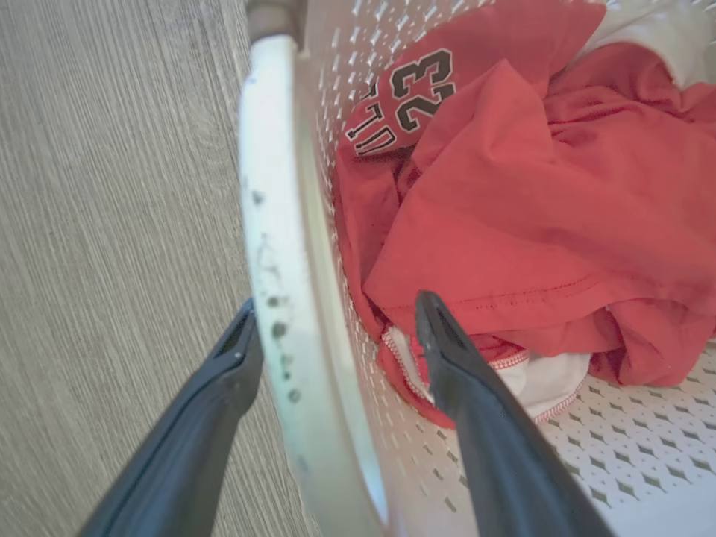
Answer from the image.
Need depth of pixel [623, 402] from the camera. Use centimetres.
17.8 centimetres
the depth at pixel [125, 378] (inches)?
9.5 inches
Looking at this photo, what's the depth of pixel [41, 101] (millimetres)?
215 millimetres
